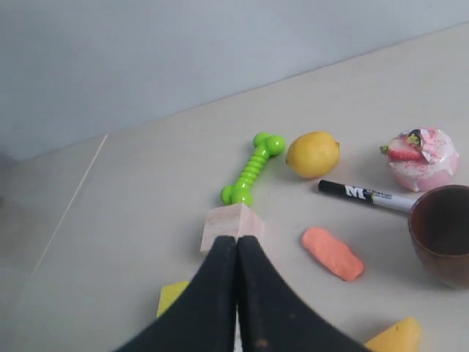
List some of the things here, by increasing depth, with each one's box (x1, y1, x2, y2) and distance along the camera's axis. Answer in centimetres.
1. brown cup: [408, 185, 469, 288], 33.0 cm
2. pink strawberry cupcake: [380, 128, 459, 192], 37.5 cm
3. black and white marker: [318, 180, 416, 213], 39.2 cm
4. orange sausage-shaped object: [302, 227, 364, 282], 41.2 cm
5. yellow lemon: [286, 131, 340, 178], 46.1 cm
6. pink block: [201, 203, 265, 254], 46.2 cm
7. green bone toy: [221, 132, 286, 206], 56.4 cm

